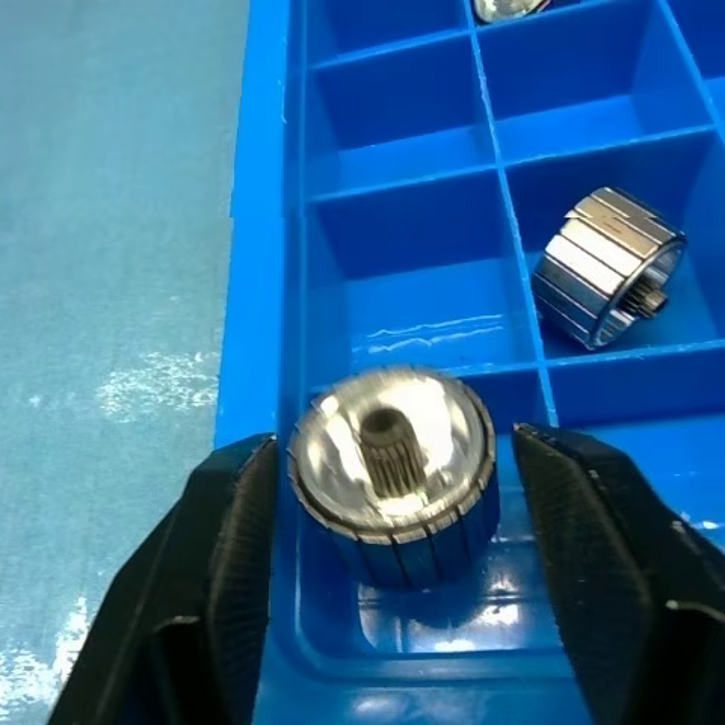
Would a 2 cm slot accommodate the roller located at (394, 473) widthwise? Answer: no
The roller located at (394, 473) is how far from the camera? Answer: about 10.1 cm
